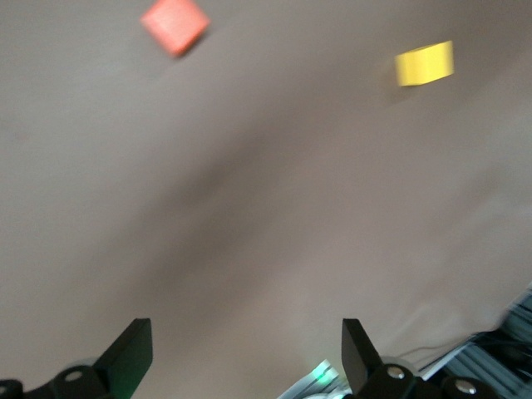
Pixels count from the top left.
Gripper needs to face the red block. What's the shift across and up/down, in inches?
Left 3.9 inches; up 10.0 inches

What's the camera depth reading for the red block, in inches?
14.7 inches

